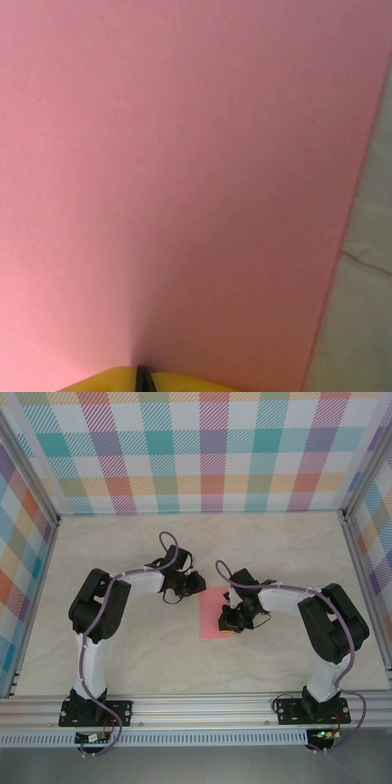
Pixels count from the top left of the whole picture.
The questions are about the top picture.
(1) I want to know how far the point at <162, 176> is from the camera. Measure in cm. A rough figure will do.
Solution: 7
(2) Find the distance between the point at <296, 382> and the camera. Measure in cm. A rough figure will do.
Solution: 7
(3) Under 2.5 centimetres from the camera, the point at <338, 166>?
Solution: No
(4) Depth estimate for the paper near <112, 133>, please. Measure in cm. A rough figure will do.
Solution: 7
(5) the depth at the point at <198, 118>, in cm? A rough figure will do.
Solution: 6
